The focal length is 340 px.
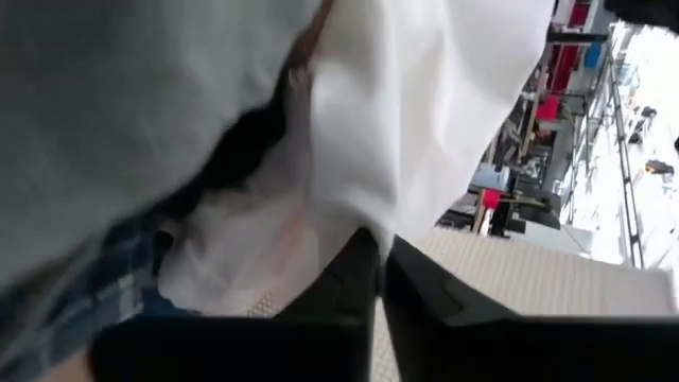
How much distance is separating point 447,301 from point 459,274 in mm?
121

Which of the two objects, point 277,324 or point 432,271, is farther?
point 432,271

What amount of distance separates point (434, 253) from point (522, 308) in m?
0.049

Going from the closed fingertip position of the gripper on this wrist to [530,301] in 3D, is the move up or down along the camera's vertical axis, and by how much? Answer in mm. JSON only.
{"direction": "down", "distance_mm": 33}

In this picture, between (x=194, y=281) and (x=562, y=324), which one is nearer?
(x=562, y=324)

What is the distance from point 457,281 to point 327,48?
7.3cm

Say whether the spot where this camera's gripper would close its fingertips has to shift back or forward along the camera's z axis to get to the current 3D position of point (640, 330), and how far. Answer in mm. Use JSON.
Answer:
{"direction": "back", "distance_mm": 76}

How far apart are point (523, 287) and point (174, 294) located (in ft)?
0.503

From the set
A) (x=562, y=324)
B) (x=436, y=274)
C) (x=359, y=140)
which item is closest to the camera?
(x=562, y=324)

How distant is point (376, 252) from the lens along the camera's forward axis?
87mm

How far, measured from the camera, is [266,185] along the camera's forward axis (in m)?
0.123

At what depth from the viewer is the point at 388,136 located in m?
0.101

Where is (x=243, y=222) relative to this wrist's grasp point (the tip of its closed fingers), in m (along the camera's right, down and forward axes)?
(-0.045, -0.007, 0.015)

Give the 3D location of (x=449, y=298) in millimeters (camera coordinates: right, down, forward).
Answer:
(20, 20, 63)

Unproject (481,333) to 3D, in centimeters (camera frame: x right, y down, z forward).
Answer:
(1.7, 1.8, 4.1)

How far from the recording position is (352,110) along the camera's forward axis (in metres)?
0.100

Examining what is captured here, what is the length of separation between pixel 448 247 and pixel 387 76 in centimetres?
11.8

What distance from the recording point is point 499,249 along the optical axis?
7.14 inches

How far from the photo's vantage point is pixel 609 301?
149 mm

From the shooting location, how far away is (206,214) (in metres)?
0.127

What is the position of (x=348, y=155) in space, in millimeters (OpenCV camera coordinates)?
(3, -10, 101)

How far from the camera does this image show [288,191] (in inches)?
4.74

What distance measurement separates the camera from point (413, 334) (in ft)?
0.219

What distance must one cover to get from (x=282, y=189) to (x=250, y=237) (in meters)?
0.022

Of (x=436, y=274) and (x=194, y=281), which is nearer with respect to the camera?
(x=436, y=274)

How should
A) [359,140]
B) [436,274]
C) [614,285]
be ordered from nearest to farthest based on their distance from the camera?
1. [436,274]
2. [359,140]
3. [614,285]

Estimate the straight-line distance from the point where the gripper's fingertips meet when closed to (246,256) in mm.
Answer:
49
